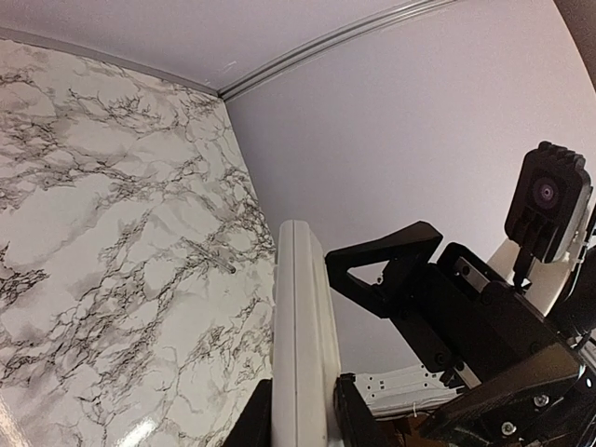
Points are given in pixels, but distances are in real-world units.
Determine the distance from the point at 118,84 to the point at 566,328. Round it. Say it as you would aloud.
Sixty-four centimetres.
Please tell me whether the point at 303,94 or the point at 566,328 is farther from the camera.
The point at 303,94.
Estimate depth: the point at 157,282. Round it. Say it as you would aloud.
Forty-one centimetres.
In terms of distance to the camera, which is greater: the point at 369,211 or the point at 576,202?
The point at 369,211.
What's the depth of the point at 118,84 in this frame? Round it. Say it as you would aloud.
Forty-three centimetres.
